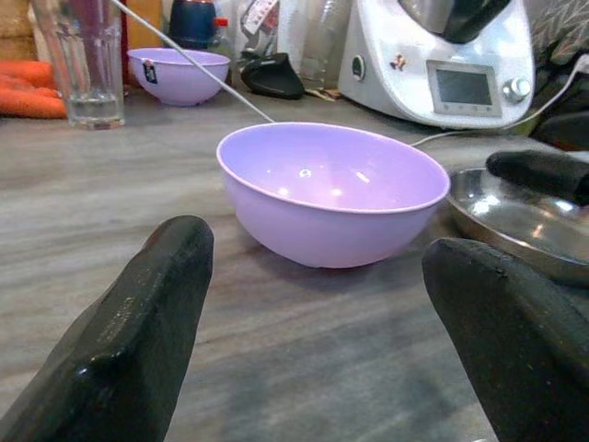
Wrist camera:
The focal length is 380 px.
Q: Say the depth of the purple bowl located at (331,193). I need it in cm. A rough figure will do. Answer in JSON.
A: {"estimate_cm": 29}
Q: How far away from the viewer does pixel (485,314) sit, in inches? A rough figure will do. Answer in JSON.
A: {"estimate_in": 3}
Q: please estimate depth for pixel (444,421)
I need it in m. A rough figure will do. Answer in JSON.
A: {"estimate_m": 0.15}
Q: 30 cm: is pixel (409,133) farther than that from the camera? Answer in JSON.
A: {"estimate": true}
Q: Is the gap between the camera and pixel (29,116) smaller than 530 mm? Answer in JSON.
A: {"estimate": true}
